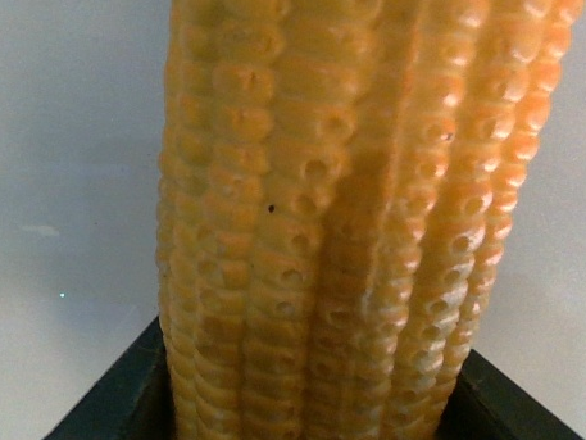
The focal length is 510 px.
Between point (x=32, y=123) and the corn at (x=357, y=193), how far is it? approximately 7.3 cm
